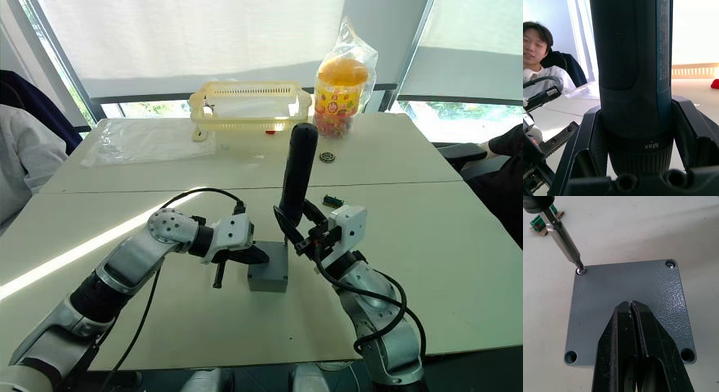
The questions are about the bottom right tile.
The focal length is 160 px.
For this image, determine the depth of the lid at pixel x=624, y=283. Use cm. 11.4 centimetres.
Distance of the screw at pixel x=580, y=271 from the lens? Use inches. 4.8 inches.
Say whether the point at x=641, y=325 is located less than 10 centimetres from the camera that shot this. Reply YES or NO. YES.
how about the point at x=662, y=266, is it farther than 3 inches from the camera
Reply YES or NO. YES.
